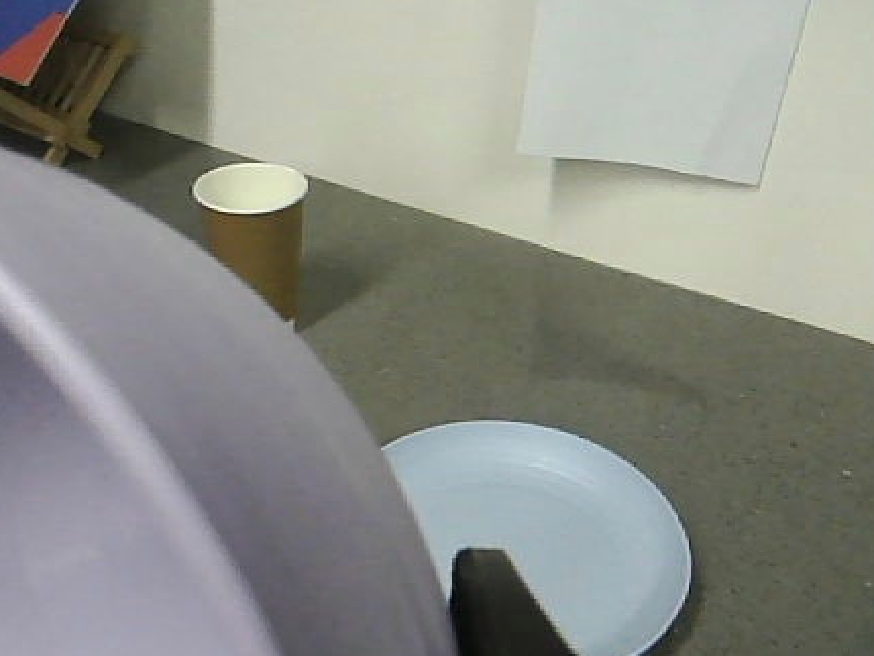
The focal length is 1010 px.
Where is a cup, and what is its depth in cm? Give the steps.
Pixel: (253, 200)
Opposite edges: (206, 236), (300, 244)
Size in pixels = √((300 - 206)² + (244 - 236)²) = 94 px
Physical size ≈ 7.1 cm
Distance from the camera = focal length · physical size / size in pixels = 1010 · 7.1 / 94 = 76.3 cm
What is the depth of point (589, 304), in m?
0.90
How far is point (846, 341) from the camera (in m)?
0.86
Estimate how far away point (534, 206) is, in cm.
97.7
